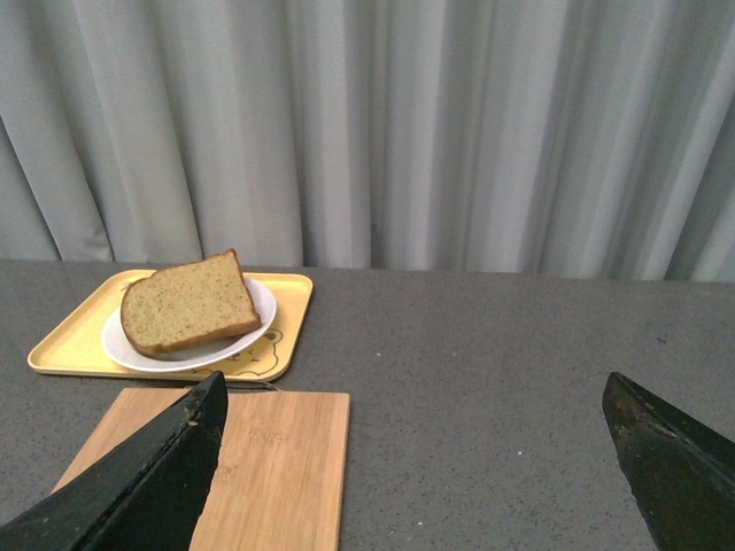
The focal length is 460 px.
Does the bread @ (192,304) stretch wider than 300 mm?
No

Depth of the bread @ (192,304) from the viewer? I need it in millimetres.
532 mm

